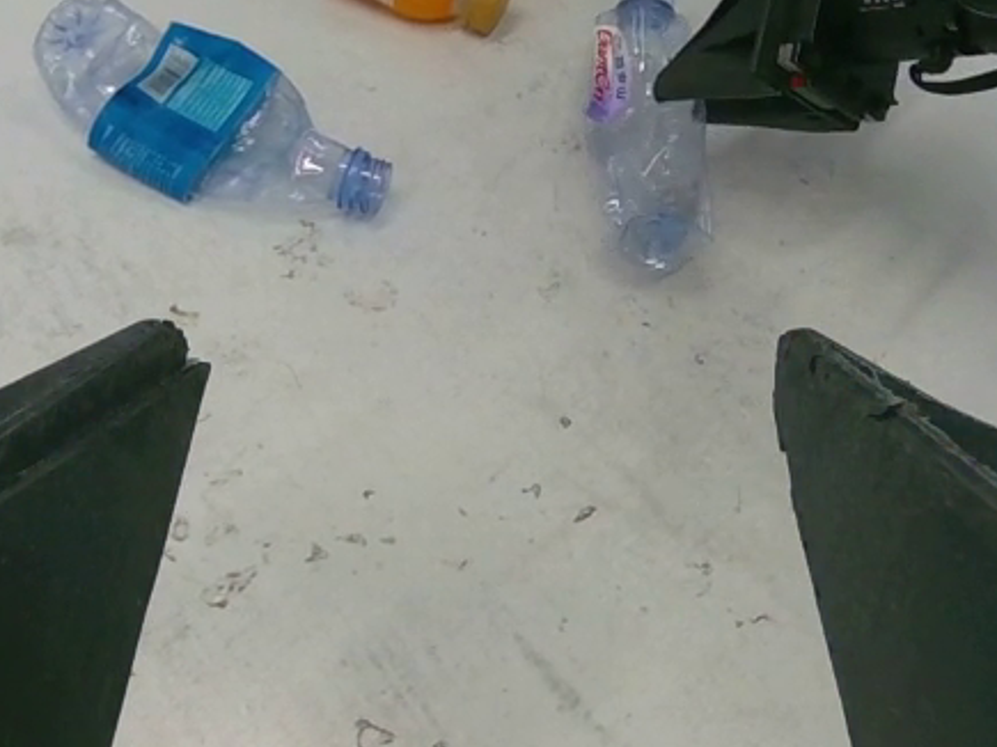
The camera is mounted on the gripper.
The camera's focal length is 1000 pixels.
Tell me how much farther the gripper must advance to line up with the blue-labelled bottle @ <184, 106>. Answer in meters. A rough figure will do. Leave out the unit. -> 0.30
Identify whether the blue-labelled bottle @ <184, 106> is left or right of the gripper in the image. -> left
